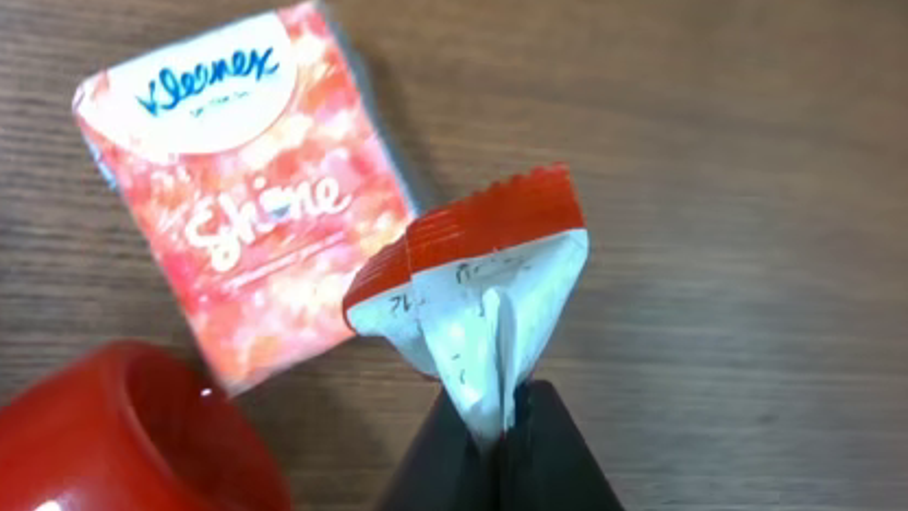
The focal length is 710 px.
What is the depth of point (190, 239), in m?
0.147
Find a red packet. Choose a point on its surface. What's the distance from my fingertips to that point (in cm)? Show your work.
Where the fingertips would meet: pixel (494, 423), depth ≈ 9.5 cm
Red packet: pixel (230, 125), depth ≈ 14.9 cm
Ahead = object depth - fingertip depth = 14.9 - 9.5 = 5.4 cm
Right of the fingertips ≈ -5.6 cm
Down from the fingertips ≈ -4.4 cm
Distance = sqrt(ahead^2 + right^2 + down^2) = sqrt(5.4^2 + (-5.6)^2 + (-4.4)^2) = 8.9 cm
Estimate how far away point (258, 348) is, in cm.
14.9
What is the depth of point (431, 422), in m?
0.081
